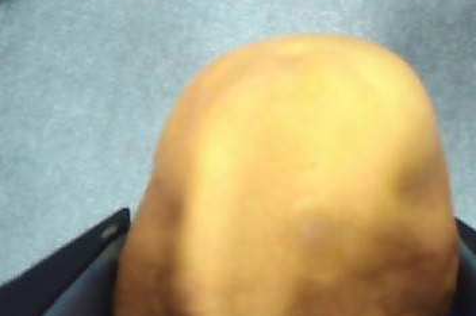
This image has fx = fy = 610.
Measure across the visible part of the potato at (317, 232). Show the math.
Physical span: about 5.6 cm
Edges: (129, 232), (456, 232)
Apparent span = 456 - 129 = 327 px
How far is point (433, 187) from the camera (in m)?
0.101
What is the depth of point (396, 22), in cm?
27.8
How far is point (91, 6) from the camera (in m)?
0.299
